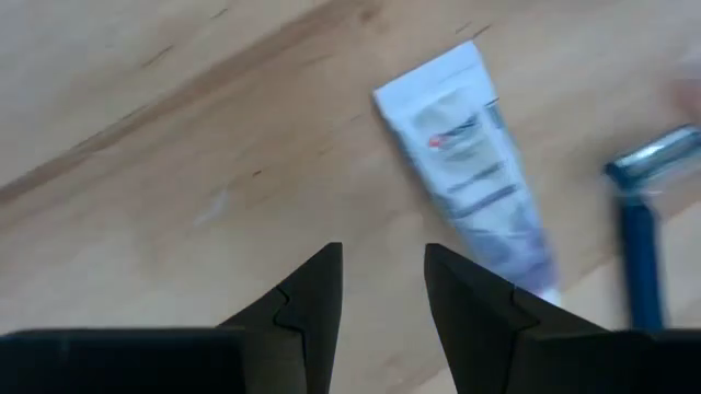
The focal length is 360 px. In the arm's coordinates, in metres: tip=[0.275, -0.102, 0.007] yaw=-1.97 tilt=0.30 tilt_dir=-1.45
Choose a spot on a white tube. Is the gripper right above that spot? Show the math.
White tube: pixel (471, 164)
Going straight down, the gripper lands at: (371, 246)
Error right in the picture ~ 0.029 m
Error up in the picture ~ 0.029 m
Picture right, in the arm's axes = (cos(yaw), sin(yaw)) = (cos(-1.97), sin(-1.97)) = (-0.389, -0.921)
Picture up, in the arm's axes = (-sin(yaw), cos(yaw)) = (0.921, -0.389)
Move = error right * picture right + error up * picture up = 0.029 * (-0.389, -0.921) + 0.029 * (0.921, -0.389) = (0.015, -0.038) m
Target = tip + move = (0.275, -0.102) + (0.015, -0.038) = (0.290, -0.140) m
Distance to move = sqrt(0.015**2 + (-0.038)**2) = 0.041 m
Lined up (within 0.02 m)? 0.041 >= 0.02, so no
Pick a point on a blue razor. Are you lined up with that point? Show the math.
Blue razor: pixel (645, 234)
Going straight down, the gripper lands at: (371, 246)
Error right in the picture ~ 0.109 m
Error up in the picture ~ -0.002 m
Picture right, in the arm's axes = (cos(yaw), sin(yaw)) = (cos(-1.97), sin(-1.97)) = (-0.389, -0.921)
Picture up, in the arm's axes = (-sin(yaw), cos(yaw)) = (0.921, -0.389)
Move = error right * picture right + error up * picture up = 0.109 * (-0.389, -0.921) + (-0.002) * (0.921, -0.389) = (-0.044, -0.100) m
Target = tip + move = (0.275, -0.102) + (-0.044, -0.100) = (0.231, -0.202) m
Distance to move = sqrt((-0.044)**2 + (-0.100)**2) = 0.109 m
Lined up (within 0.02 m)? 0.109 >= 0.02, so no
